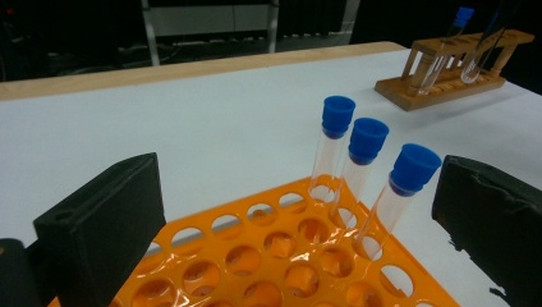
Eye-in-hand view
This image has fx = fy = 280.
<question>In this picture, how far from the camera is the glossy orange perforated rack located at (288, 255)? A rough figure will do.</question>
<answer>I'd say 157mm.</answer>
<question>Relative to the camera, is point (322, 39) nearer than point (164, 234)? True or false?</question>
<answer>False</answer>
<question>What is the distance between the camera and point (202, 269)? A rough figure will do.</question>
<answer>The depth is 148mm.</answer>
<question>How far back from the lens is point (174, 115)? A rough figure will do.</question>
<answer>About 328mm from the camera.</answer>
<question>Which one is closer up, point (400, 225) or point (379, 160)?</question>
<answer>Point (400, 225) sits closer.</answer>
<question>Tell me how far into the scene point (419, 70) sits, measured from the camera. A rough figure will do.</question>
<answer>370mm.</answer>
